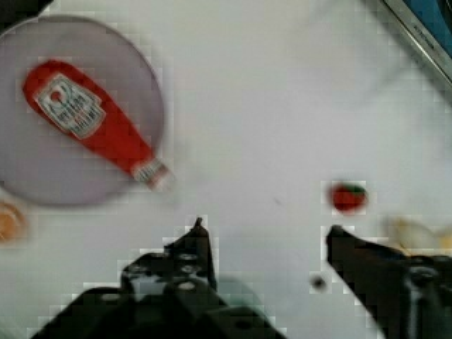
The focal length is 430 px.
Prompt: What is the Euclidean distance between the ketchup at pixel [92, 123] and the plate at pixel [20, 161]?
A) 4.4 in B) 13.1 in C) 9.1 in D) 6.4 in
Response: A) 4.4 in

Prompt: How long is the ketchup at pixel [92, 123] from one end to the other?
A) 35.9 in B) 8.7 in C) 17.7 in
Response: B) 8.7 in

Prompt: open gripper how much for the ketchup at pixel [92, 123]?
A) 6.9 in B) 1.5 in C) 4.2 in D) 2.5 in
Response: D) 2.5 in

